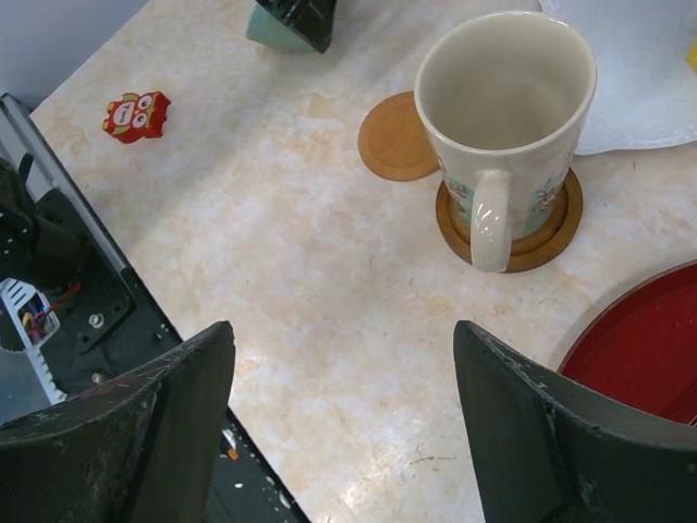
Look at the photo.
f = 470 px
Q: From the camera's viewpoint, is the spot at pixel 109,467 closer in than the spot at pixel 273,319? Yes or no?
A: yes
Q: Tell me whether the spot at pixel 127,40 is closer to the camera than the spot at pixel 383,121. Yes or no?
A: no
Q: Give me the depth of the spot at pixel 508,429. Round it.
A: ~10 cm
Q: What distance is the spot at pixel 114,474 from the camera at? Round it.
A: ~7 cm
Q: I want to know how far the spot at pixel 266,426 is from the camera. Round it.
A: ~37 cm
